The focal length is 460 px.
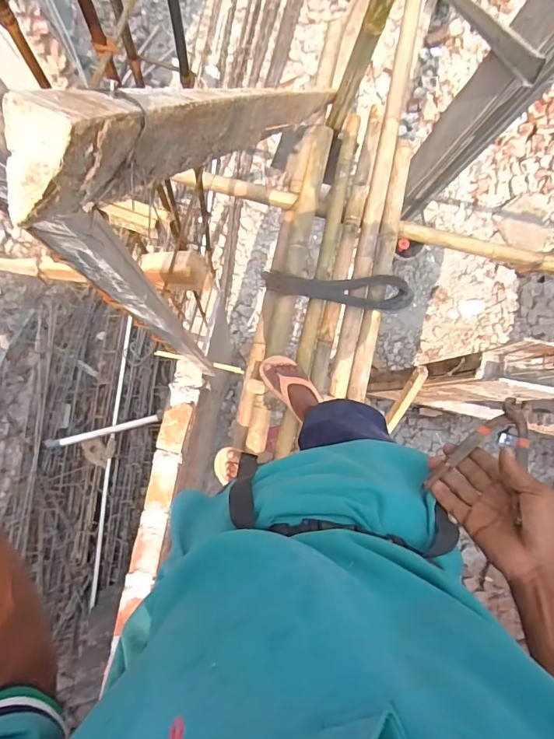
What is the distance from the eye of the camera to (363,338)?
1.386 m

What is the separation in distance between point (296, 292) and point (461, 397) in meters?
1.073

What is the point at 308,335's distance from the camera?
1382 mm

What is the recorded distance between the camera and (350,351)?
1.388m

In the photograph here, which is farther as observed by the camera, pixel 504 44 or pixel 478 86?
pixel 478 86

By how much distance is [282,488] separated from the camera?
1.580 feet

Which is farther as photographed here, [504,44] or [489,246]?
[504,44]

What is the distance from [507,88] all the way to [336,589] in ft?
6.373

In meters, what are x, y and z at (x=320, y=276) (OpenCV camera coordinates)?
(0.129, -0.277, 1.383)

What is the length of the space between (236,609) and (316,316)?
1.101 meters

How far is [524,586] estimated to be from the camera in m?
0.433

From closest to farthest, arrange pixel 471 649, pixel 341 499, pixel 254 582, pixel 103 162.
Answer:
pixel 103 162, pixel 471 649, pixel 254 582, pixel 341 499

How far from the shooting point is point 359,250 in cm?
139.7

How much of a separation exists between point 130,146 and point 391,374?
2.300 metres

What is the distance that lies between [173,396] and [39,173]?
50.54 inches

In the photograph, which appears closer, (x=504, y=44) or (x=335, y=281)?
(x=335, y=281)

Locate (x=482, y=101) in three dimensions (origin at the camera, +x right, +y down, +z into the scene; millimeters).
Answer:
(827, -1082, 1871)

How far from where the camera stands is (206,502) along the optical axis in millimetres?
577

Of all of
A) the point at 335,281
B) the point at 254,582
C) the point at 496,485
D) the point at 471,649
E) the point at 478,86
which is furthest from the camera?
the point at 478,86

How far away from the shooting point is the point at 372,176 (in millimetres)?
1415

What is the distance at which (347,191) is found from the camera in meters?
1.369

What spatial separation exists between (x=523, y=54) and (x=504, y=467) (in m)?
1.612

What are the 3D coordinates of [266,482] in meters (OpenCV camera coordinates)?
(-0.011, 0.122, 0.501)
